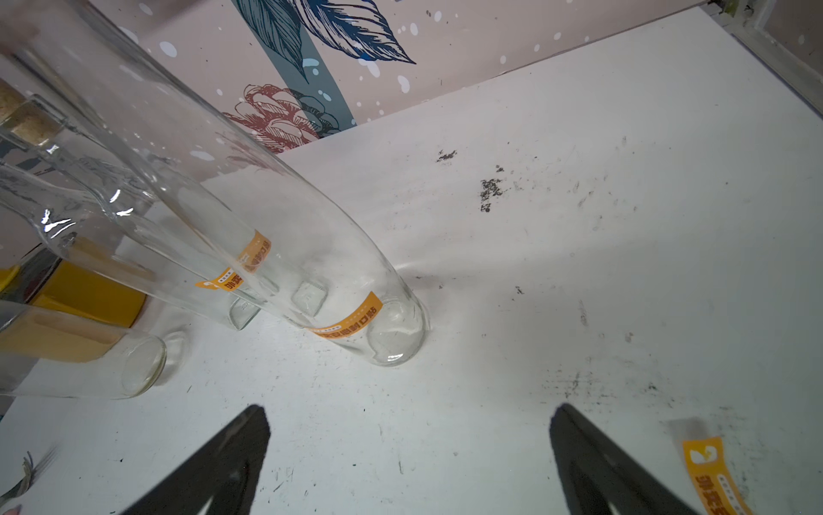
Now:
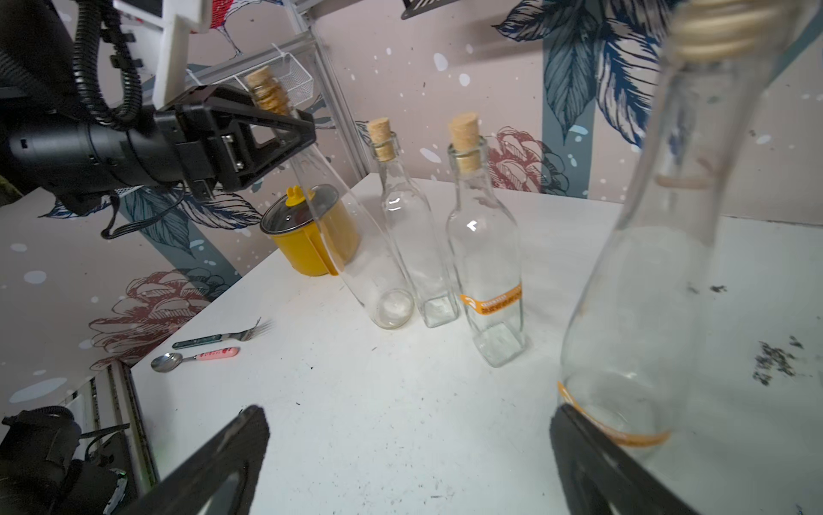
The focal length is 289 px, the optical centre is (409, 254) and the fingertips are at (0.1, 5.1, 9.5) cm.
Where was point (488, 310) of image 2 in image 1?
[234, 282]
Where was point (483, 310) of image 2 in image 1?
[227, 285]
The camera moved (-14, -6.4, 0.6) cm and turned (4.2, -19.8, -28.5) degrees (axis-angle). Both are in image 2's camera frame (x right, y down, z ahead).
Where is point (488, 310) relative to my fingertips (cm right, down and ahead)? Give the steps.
Match in image 1: (234, 282)
Lens distortion: small
With the camera's turn undone = (234, 282) rotated by (-4.2, 19.8, 28.5) degrees = (349, 244)
Shift in x = 349 - 488 = -139 px
Pixels from centre = 349 - 409 = -60 px
Depth = (focal length · move right - pixels from centre · move ahead) / shift = (289 · (-14) - (-60) · 0.6) / (-139) = (-4046 - (-36)) / (-139) = -4010 / (-139) = 28.8 cm
Right of the camera ≈ 7.9 cm
Down from the camera ≈ 5.2 cm
From the fingertips = (right, down, depth) - fingertips = (7.9, 5.2, 28.8) - (0.1, 5.1, 9.5) = (7.8, 0.1, 19.3) cm
If I closed now, would that point be between the fingertips? no
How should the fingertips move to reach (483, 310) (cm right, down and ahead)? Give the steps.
Match in image 1: (227, 285)
Lens distortion: small
With the camera's turn undone = (227, 285) rotated by (-4.2, 19.8, 28.5) degrees = (343, 244)
Shift in x = 343 - 483 = -140 px
Pixels from centre = 343 - 409 = -66 px
Depth = (focal length · move right - pixels from centre · move ahead) / shift = (289 · (-14) - (-66) · 0.6) / (-140) = (-4046 - (-39.6)) / (-140) = -4006.4 / (-140) = 28.6 cm
Right of the camera ≈ 7.3 cm
Down from the camera ≈ 5.1 cm
From the fingertips = (right, down, depth) - fingertips = (7.3, 5.1, 28.6) - (0.1, 5.1, 9.5) = (7.2, 0.0, 19.1) cm
If I closed now, would that point be between the fingertips? no
